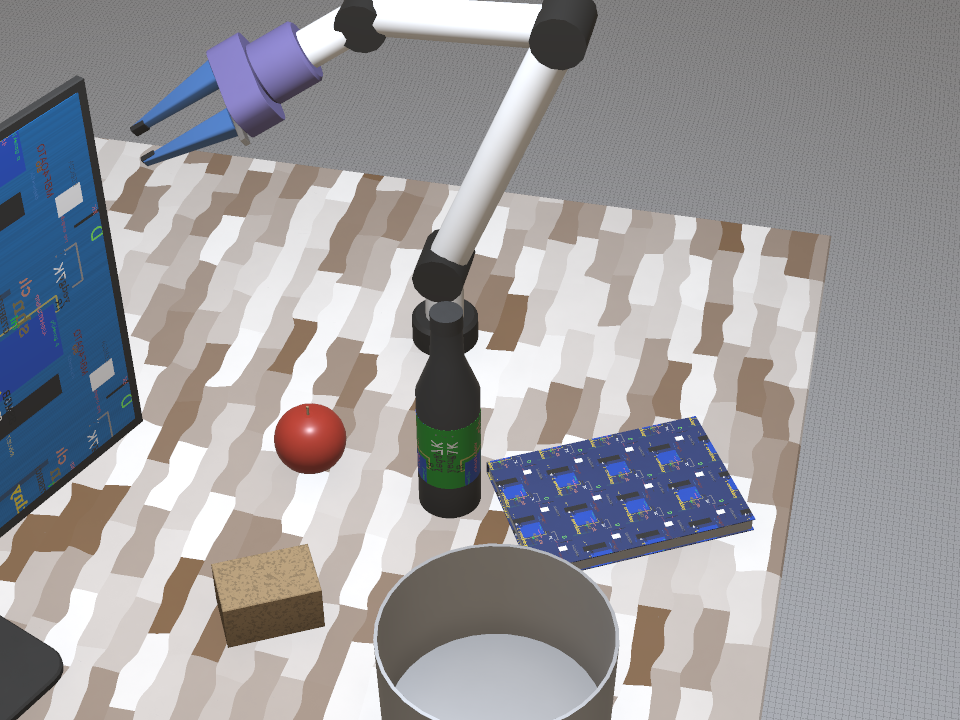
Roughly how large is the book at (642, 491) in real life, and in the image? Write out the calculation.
Real size ≈ 22.0 cm
Endpoints: (509, 521), (728, 473)
Size in pixels = √((728 - 509)² + (521 - 473)²) = 224 px
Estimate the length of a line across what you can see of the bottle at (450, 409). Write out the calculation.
Real size ≈ 5.8 cm
Endpoints: (416, 409), (480, 409)
Size in pixels = 480 - 416 = 64 px
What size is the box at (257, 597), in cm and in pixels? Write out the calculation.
Real size ≈ 9.0 cm
Endpoints: (218, 606), (319, 583)
Size in pixels = √((319 - 218)² + (606 - 583)²) = 104 px
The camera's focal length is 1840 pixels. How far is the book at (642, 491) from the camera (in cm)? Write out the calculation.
Distance from the camera = focal length · real size / size in pixels = 1840 · 22.0 / 224 = 180.7 cm
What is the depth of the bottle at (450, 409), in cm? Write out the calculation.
Distance from the camera = focal length · real size / size in pixels = 1840 · 5.8 / 64 = 166.8 cm
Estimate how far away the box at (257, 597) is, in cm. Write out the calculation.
Distance from the camera = focal length · real size / size in pixels = 1840 · 9.0 / 104 = 159.2 cm
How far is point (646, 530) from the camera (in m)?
1.717
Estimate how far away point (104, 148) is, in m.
2.213
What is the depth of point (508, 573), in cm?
158.8
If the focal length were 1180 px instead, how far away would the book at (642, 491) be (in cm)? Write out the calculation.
Distance from the camera = focal length · real size / size in pixels = 1180 · 22.0 / 224 = 115.9 cm
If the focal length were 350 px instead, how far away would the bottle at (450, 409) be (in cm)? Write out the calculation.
Distance from the camera = focal length · real size / size in pixels = 350 · 5.8 / 64 = 31.7 cm
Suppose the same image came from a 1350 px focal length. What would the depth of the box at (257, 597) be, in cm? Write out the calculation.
Distance from the camera = focal length · real size / size in pixels = 1350 · 9.0 / 104 = 116.8 cm
